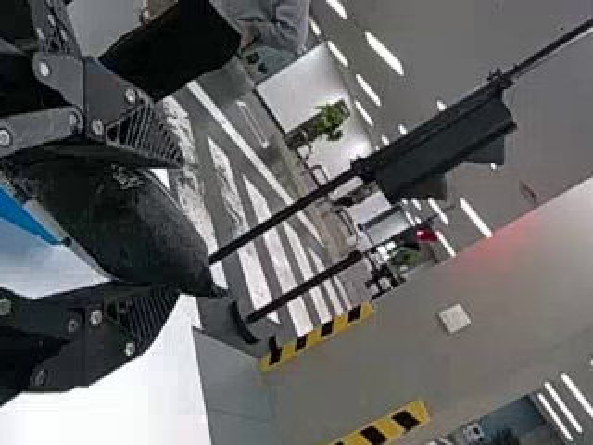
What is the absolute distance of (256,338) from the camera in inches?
105.05

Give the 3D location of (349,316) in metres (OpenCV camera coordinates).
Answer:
(0.321, 0.567, 2.431)

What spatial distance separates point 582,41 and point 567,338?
178.9 cm

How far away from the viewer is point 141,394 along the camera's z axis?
41.9 centimetres

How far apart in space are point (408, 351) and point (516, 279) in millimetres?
690

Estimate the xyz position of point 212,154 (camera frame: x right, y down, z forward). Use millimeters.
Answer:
(-887, -716, 4282)

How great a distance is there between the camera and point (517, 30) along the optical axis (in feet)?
9.955

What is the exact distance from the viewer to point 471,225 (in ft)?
23.234

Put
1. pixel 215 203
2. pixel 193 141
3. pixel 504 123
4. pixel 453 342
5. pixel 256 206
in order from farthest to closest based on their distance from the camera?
pixel 256 206
pixel 193 141
pixel 215 203
pixel 453 342
pixel 504 123

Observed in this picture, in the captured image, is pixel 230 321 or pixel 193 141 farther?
pixel 193 141

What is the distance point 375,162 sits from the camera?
196.5 centimetres

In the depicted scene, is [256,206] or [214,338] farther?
[256,206]

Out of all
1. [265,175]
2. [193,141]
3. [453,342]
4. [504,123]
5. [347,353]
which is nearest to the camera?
[504,123]

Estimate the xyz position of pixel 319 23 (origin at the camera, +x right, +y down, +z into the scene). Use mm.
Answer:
(497, -4251, 8512)

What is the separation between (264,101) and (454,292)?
745.8 centimetres

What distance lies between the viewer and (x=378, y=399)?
2.103 metres

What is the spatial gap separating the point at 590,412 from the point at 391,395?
21.186 feet

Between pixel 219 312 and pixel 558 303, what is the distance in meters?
1.847

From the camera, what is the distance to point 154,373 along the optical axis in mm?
455

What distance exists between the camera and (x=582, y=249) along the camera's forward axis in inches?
79.25

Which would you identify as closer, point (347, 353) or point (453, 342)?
point (453, 342)

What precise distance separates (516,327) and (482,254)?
17.30 inches

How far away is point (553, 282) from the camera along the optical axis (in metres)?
2.000
